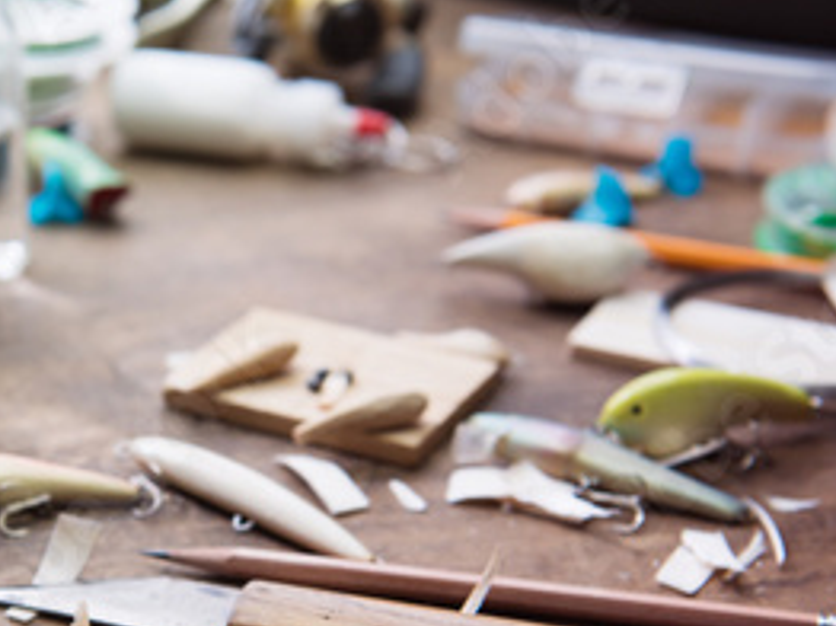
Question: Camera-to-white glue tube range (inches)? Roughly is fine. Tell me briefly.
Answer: Close to 30 inches.

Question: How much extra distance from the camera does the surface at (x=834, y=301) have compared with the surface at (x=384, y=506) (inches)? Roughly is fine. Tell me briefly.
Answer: I'd say 4 inches.

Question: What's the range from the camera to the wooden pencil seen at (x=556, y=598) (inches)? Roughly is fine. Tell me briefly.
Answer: It's about 20 inches away.

